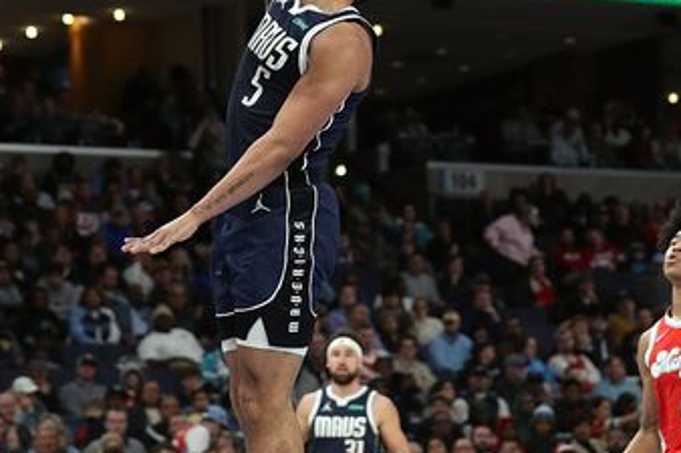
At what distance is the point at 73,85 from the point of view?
33009 millimetres

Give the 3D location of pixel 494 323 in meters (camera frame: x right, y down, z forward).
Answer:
(1.63, 1.02, 23.45)

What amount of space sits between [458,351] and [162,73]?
11.1m

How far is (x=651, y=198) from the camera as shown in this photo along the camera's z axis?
102 ft

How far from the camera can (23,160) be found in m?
25.6

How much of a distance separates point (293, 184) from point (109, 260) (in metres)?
15.1

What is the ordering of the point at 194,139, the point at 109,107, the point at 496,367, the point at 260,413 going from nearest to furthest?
the point at 260,413
the point at 496,367
the point at 194,139
the point at 109,107

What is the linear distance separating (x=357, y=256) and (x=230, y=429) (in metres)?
6.97

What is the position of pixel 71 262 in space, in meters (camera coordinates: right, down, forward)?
(-2.68, 0.36, 21.86)

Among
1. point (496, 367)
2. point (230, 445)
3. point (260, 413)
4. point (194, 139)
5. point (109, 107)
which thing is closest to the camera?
point (260, 413)

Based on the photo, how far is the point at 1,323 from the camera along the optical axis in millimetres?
19953

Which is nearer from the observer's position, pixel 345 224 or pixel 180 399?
pixel 180 399

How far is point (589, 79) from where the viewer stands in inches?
1394

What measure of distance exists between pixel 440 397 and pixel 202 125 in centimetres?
802

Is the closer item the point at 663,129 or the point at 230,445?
the point at 230,445

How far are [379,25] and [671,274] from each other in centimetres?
2475

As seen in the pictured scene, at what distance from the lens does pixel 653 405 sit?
9.20 m

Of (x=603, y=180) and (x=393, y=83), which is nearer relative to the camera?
(x=603, y=180)

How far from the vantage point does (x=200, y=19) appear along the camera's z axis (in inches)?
1226

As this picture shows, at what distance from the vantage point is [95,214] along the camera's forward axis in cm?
2348

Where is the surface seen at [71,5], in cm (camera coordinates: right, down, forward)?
(-383, -315, 3105)

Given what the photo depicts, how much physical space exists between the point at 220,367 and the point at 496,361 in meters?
3.11

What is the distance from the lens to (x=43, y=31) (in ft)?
107
